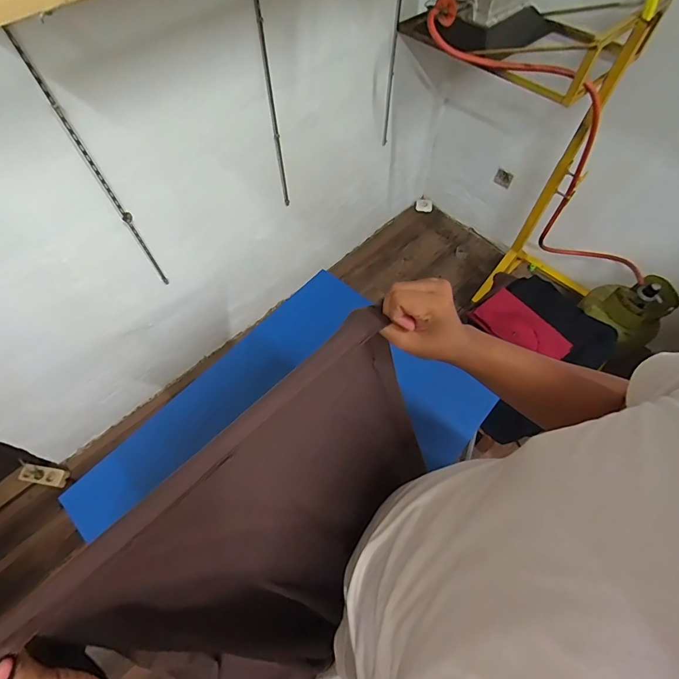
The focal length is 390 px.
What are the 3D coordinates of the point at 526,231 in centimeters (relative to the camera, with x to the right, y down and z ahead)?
(75.8, -44.0, 160.4)

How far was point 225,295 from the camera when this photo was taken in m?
1.542

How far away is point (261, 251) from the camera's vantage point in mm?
1494

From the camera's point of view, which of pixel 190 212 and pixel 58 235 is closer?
pixel 58 235

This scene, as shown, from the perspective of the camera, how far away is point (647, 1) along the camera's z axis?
996mm

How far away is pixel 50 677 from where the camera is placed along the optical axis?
0.304 metres

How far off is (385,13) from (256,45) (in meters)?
0.446

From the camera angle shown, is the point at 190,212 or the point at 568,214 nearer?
the point at 190,212

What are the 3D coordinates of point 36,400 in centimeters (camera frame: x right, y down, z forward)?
(-97.4, 19.4, 125.0)

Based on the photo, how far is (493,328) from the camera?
1.122 meters

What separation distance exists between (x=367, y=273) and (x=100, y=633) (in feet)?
5.557

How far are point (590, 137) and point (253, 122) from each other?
3.186 ft

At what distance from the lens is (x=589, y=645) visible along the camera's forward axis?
201 millimetres

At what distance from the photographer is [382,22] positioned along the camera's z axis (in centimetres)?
114.7

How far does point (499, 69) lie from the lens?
3.378 feet

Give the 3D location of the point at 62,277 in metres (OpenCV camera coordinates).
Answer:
(-0.695, -0.157, 0.967)

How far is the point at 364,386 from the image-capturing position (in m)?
0.503

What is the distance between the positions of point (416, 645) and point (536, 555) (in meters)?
0.117

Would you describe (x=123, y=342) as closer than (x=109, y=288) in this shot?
No

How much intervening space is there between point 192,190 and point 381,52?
746 mm

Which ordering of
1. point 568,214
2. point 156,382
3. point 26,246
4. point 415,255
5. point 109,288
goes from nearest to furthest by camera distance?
point 26,246, point 109,288, point 568,214, point 156,382, point 415,255

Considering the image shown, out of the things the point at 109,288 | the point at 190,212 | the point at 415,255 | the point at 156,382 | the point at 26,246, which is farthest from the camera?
the point at 415,255

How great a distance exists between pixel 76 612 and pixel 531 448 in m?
0.423
